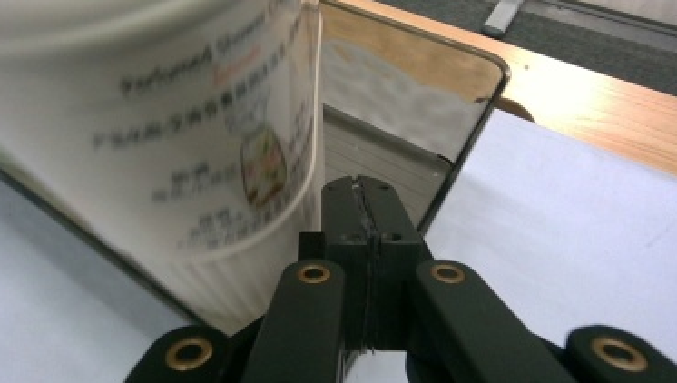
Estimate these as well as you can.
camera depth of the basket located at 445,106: 8.1 inches
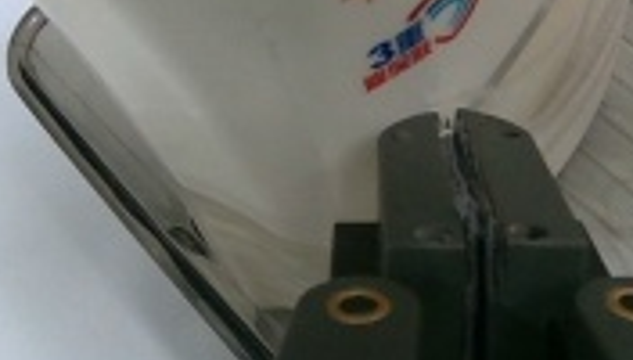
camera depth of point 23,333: 7.3 inches
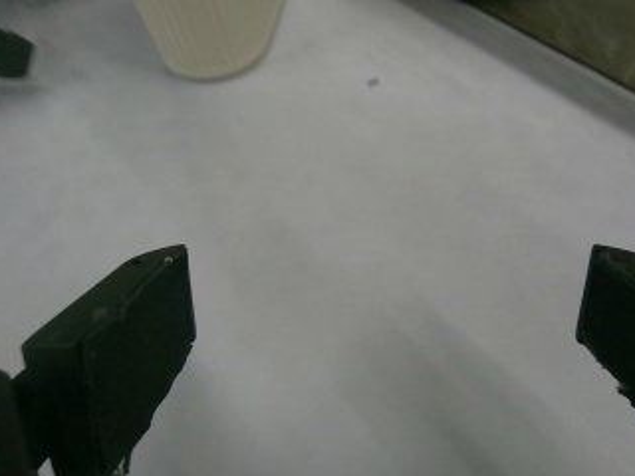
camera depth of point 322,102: 7.7 inches
